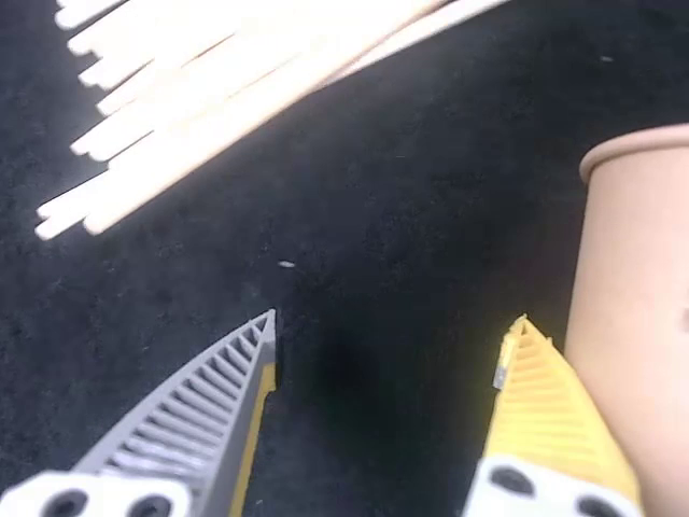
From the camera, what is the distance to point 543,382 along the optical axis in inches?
3.36

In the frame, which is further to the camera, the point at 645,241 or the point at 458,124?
the point at 458,124

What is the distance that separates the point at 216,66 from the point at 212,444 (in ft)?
0.362

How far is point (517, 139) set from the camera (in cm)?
14.6

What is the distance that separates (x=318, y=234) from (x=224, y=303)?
0.035m

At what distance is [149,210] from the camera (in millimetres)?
152

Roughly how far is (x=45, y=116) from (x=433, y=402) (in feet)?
0.490

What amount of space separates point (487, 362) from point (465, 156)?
2.37 inches

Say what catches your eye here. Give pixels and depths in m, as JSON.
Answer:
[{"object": "cup", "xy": [635, 269], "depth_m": 0.094}]

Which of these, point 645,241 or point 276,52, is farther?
point 276,52

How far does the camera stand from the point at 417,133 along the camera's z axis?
0.150m

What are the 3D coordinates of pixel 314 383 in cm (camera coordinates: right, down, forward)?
(-0.5, 3.7, 14.0)

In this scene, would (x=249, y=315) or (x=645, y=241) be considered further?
(x=249, y=315)

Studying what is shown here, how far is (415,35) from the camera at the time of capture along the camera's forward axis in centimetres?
15.3

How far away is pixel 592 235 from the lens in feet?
0.354

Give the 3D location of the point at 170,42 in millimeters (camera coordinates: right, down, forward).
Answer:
(-50, -65, 152)

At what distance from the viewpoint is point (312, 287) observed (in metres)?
0.145

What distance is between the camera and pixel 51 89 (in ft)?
0.525
